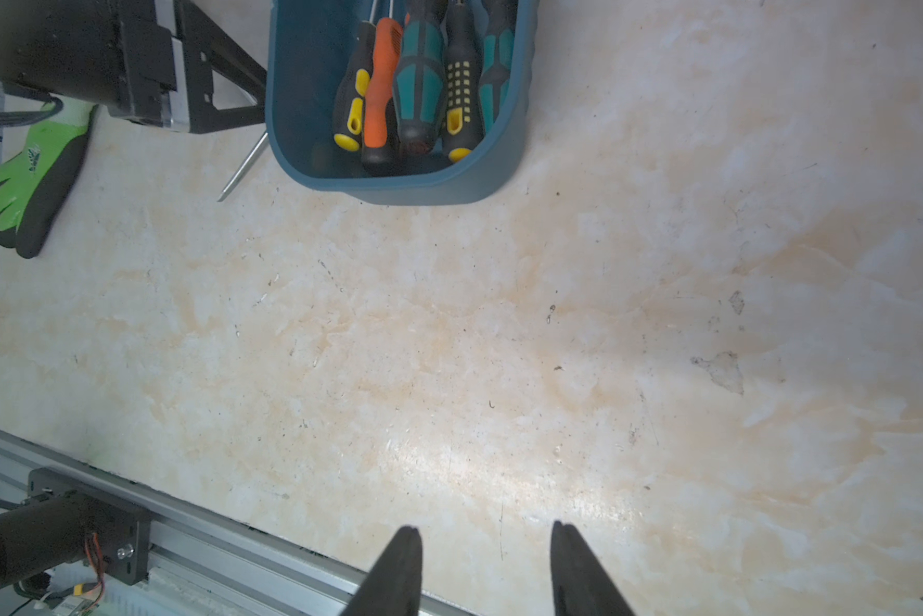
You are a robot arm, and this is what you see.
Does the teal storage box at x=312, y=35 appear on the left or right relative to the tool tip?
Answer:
left
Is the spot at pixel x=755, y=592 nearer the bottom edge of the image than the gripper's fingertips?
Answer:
yes
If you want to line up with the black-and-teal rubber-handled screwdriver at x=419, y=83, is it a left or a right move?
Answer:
left
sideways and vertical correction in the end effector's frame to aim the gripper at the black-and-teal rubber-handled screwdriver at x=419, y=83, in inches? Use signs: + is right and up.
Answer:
-1.6, 4.6
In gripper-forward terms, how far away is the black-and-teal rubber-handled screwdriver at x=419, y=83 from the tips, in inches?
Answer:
6.7
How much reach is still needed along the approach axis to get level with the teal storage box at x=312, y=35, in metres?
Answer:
0.224
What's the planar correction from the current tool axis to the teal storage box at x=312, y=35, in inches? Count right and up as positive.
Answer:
-4.7, 5.8
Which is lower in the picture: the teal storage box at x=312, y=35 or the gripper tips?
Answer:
the gripper tips
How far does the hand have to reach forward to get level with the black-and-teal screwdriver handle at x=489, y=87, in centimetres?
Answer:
18.3
